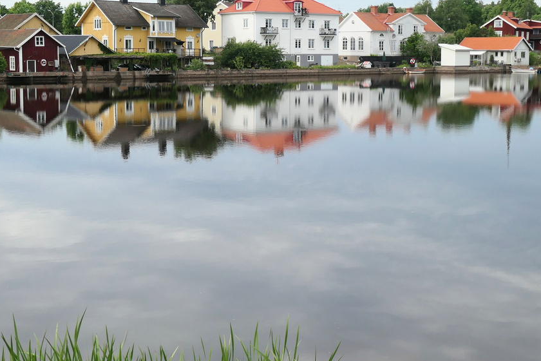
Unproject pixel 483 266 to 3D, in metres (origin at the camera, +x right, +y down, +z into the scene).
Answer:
(2.94, 1.18, 10.17)

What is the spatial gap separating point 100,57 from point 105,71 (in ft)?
5.76

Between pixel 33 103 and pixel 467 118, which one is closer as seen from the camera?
pixel 467 118

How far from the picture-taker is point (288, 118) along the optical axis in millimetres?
31675

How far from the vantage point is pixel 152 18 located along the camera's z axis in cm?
6975

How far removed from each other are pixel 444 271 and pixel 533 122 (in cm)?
2148

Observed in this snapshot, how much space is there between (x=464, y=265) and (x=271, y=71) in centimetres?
6006

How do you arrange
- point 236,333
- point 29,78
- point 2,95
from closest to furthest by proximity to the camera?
point 236,333, point 2,95, point 29,78

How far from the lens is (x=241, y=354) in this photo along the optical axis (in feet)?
23.5

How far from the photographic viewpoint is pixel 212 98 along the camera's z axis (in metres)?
43.2

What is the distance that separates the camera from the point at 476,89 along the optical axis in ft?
176

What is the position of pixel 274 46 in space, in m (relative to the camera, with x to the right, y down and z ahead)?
(0.36, -13.52, 72.94)

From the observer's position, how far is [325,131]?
26.9 m

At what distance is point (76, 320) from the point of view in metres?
8.15

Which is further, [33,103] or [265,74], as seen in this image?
[265,74]

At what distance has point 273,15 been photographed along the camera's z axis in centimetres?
7645

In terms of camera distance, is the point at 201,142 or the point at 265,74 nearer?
the point at 201,142

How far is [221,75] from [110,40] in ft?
38.2

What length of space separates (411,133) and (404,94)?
73.8 feet

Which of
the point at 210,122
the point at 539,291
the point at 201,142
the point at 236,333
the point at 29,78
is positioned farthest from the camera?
the point at 29,78

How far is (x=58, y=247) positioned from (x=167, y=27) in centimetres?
6251

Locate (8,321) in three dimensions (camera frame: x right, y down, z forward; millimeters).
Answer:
(-2857, 1537, 8051)

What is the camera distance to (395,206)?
45.7ft
